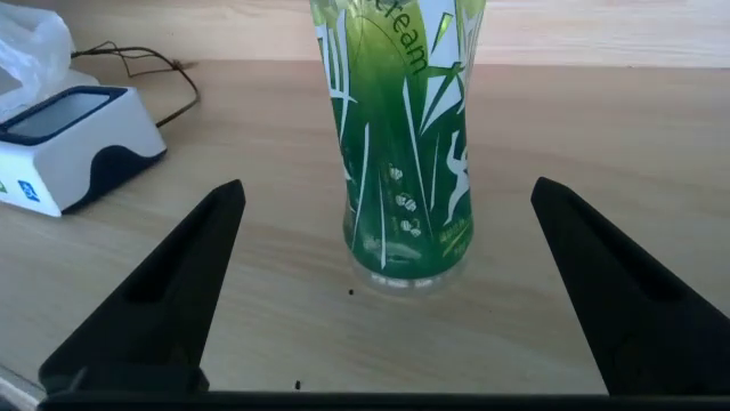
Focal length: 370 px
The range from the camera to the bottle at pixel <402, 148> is 14.6 cm.
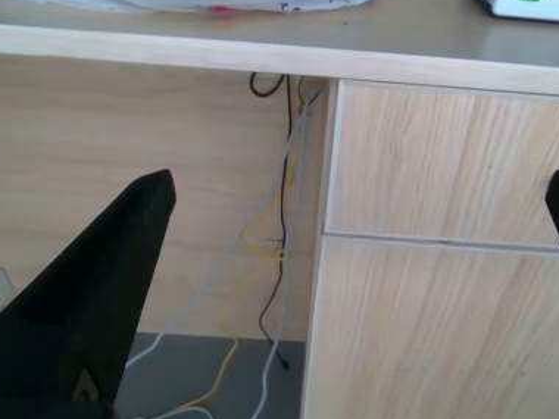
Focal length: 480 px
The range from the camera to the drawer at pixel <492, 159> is 32.6 cm.
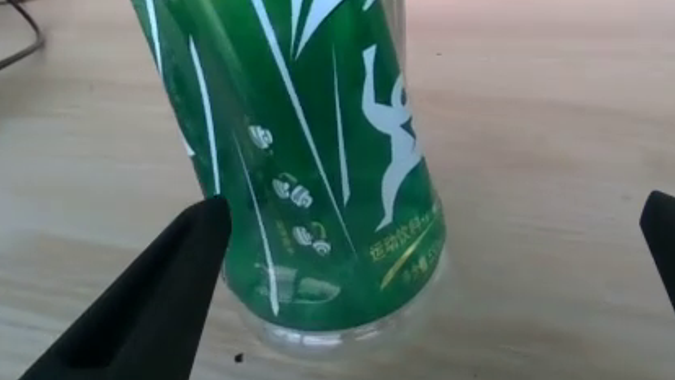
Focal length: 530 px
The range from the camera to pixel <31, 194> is 27.0 cm.
